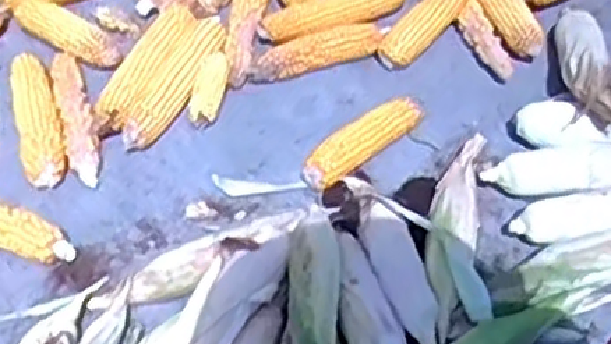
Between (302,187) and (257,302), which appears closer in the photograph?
(257,302)

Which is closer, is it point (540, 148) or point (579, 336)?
point (579, 336)

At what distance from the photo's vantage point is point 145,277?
3.302 feet

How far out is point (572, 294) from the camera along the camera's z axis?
38.19 inches

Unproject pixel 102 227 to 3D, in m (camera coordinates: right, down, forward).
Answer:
(-0.235, 0.064, 1.091)

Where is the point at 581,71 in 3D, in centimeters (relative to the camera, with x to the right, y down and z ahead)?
(33.8, -12.3, 110.3)

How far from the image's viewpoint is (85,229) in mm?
1090

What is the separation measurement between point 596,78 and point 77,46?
658mm

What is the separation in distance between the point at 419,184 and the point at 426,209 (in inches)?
1.71

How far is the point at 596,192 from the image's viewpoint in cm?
102.5

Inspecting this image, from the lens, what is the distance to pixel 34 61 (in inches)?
47.39

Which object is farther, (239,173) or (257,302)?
(239,173)

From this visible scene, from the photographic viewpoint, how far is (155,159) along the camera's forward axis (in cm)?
115.1

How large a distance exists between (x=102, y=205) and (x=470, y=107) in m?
0.466

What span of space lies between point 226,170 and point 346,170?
0.491 ft

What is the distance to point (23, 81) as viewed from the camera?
1193 millimetres

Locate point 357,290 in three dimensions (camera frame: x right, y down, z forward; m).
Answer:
(0.054, 0.122, 0.952)

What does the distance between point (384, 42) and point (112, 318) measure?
1.588 feet

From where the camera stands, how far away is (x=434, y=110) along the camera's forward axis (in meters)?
1.142

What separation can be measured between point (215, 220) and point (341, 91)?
0.818ft

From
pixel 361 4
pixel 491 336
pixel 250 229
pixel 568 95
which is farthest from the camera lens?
pixel 361 4

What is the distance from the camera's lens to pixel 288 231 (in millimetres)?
991

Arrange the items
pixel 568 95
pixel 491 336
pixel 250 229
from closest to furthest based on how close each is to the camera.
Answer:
pixel 491 336, pixel 250 229, pixel 568 95
